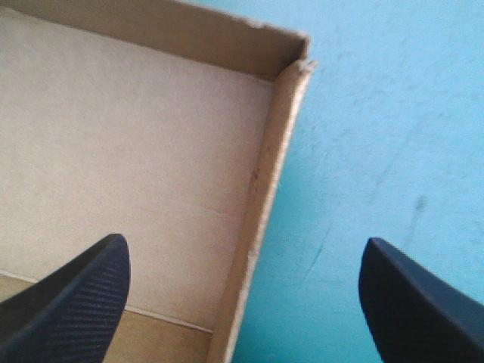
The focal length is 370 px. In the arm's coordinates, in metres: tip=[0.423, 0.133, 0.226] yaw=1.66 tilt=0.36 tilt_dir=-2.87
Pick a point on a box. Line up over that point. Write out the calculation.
Box: at (148, 111)
Where the gripper would land: (254, 215)
Gap right in the image ≈ -0.073 m
Gap up in the image ≈ 0.066 m
Image right, in the arm's axes = (cos(yaw), sin(yaw)) = (cos(1.66), sin(1.66)) = (-0.089, 0.996)
Image up, in the arm's axes = (-sin(yaw), cos(yaw)) = (-0.996, -0.089)
Move = gap right · image right + gap up · image up = -0.073 · (-0.089, 0.996) + 0.066 · (-0.996, -0.089) = (-0.059, -0.079) m
Goal = tip + move = (0.423, 0.133) + (-0.059, -0.079) = (0.364, 0.054) m
Length of the move = √((-0.059)² + (-0.079)²) = 0.099 m
Lined up already (within 0.02 m)? 0.099 ≥ 0.02, so no
